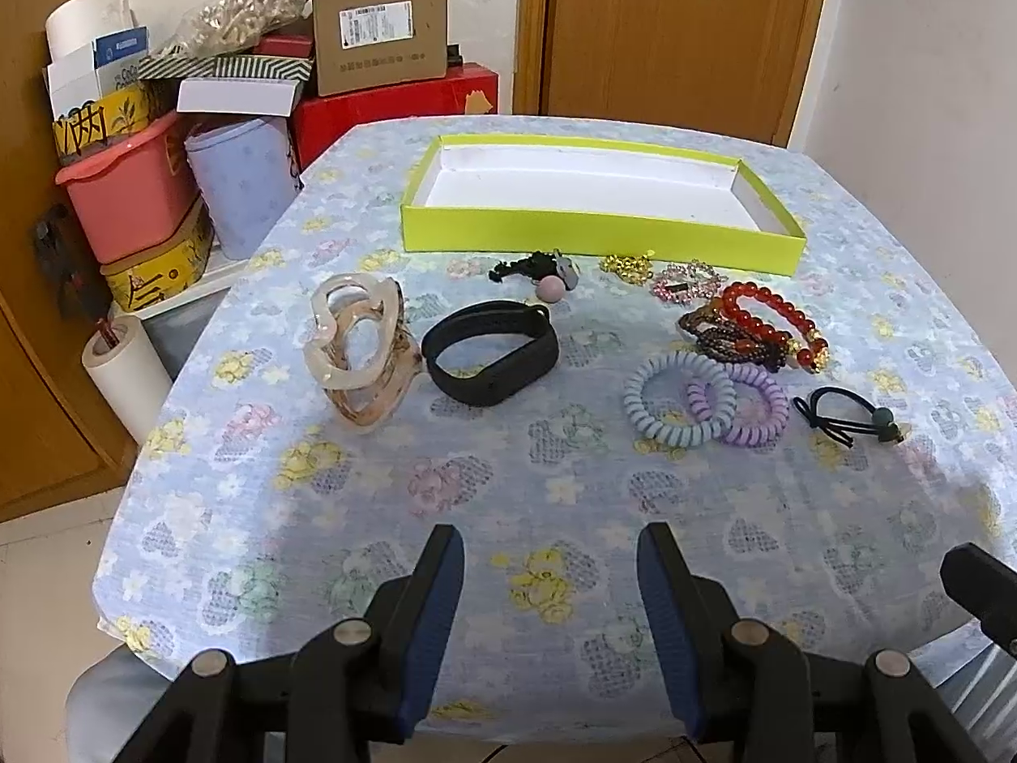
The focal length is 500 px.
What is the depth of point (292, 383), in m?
0.225
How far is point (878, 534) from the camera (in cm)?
18.7
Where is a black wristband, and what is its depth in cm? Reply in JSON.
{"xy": [530, 360], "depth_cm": 22.5}
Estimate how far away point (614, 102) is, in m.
1.032
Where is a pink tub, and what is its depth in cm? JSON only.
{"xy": [147, 188], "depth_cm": 55.9}
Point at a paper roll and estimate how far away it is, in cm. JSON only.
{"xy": [130, 375], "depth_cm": 61.6}
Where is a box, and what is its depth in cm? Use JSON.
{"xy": [382, 12], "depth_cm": 62.4}
